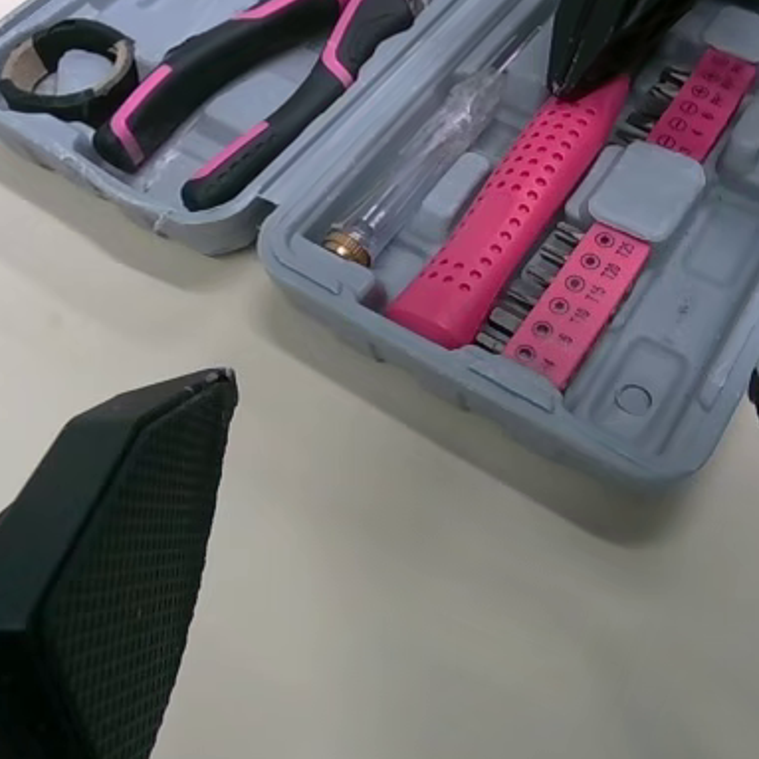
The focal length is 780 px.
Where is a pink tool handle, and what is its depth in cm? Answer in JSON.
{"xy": [444, 306], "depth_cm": 17.7}
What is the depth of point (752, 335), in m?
0.174
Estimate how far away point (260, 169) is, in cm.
21.2
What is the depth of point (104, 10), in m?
0.261
